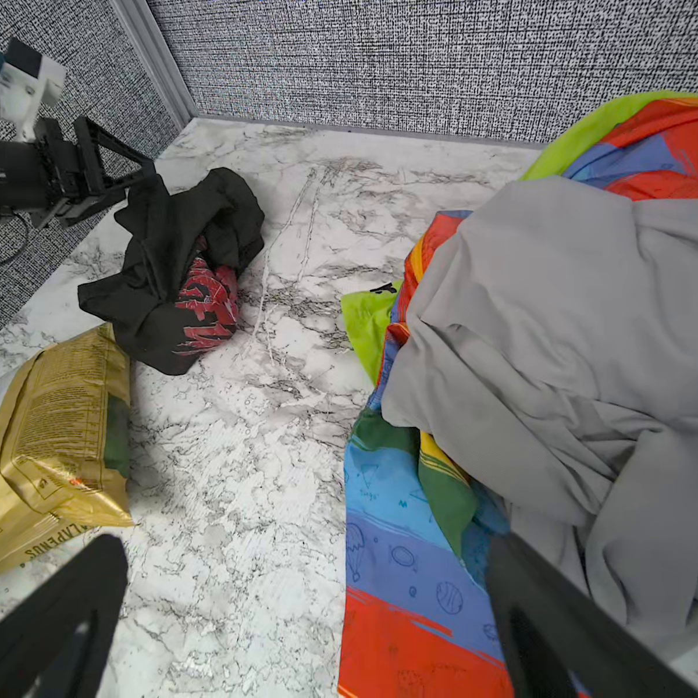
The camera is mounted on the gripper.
Prompt: Does the end effector have to travel left to line up with the gold snack bag at pixel x=49, y=435? Answer in JSON.
Response: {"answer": true}

Prompt: Estimate how much forward motion is left before the fingertips come level with the gold snack bag at pixel x=49, y=435. Measure in inches. No need to be exact. Answer in JSON.
Response: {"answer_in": 8}

